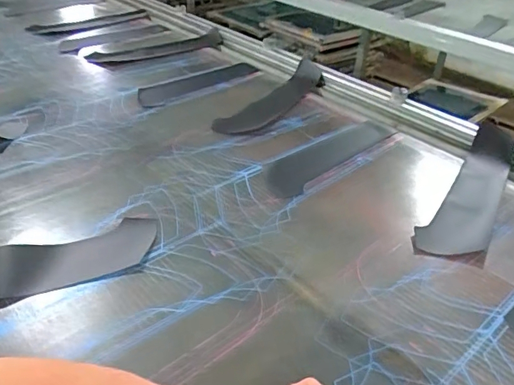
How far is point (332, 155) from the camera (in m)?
1.018
